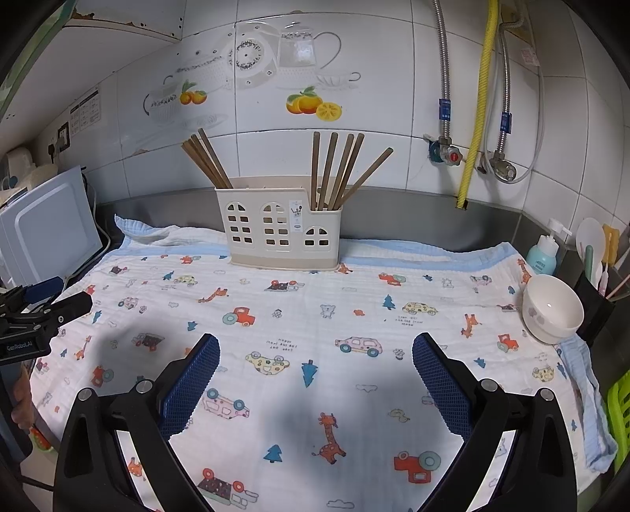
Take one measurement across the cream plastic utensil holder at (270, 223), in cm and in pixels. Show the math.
Actual size ≈ 15.5 cm
Edge pixels: (278, 176), (278, 269)
Size in the image = 269 − 176 = 93 px
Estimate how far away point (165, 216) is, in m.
0.47
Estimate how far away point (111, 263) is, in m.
0.41
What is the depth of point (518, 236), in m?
0.41
